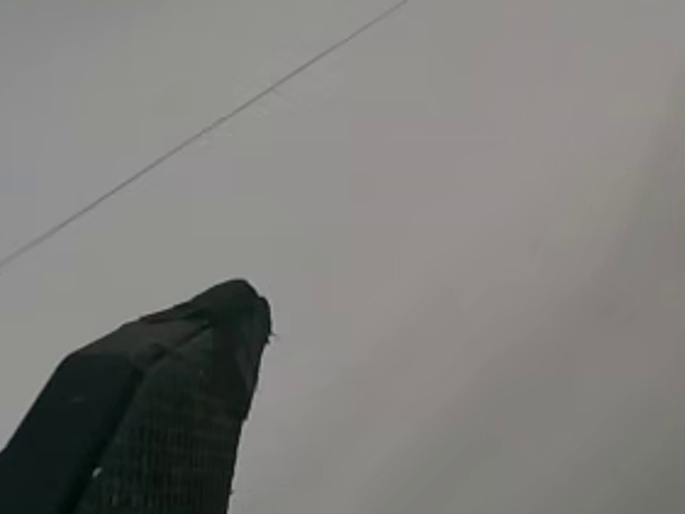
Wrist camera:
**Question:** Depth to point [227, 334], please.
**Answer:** Around 9.4 cm.

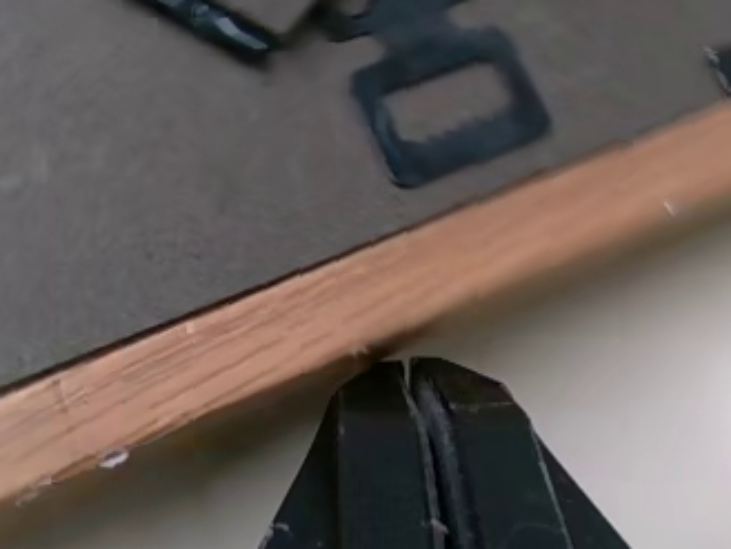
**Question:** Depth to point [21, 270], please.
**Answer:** Around 8.7 cm.

